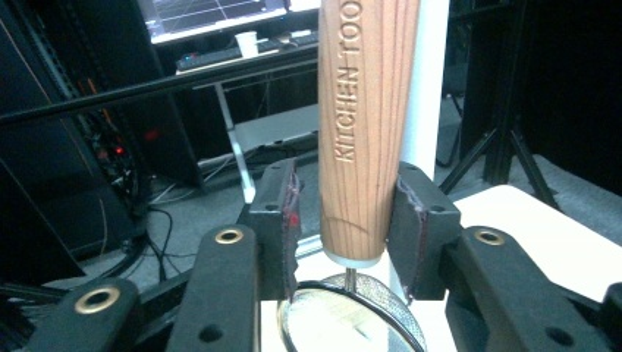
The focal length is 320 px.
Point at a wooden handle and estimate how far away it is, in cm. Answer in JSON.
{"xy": [368, 27], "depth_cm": 7.0}
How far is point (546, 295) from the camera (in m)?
0.06
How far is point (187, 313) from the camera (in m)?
0.05
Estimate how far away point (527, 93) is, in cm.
138.5
